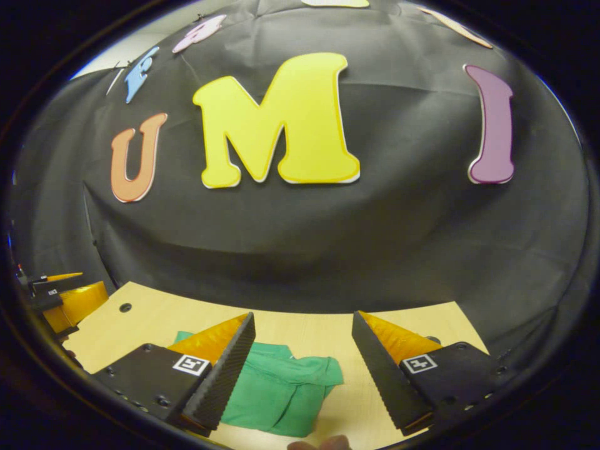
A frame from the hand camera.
distance camera to point (x=166, y=192): 42.8 cm
distance between point (x=259, y=353) and point (x=378, y=283): 31.6 cm
point (x=378, y=283) distance from viewpoint: 41.7 cm
closer to camera (point (x=259, y=353) vs point (x=437, y=107)): point (x=437, y=107)
point (x=360, y=260) distance from viewpoint: 39.8 cm
Euclidean distance point (x=226, y=277) to point (x=360, y=260): 35.2 cm
point (x=226, y=277) depth value: 50.1 cm
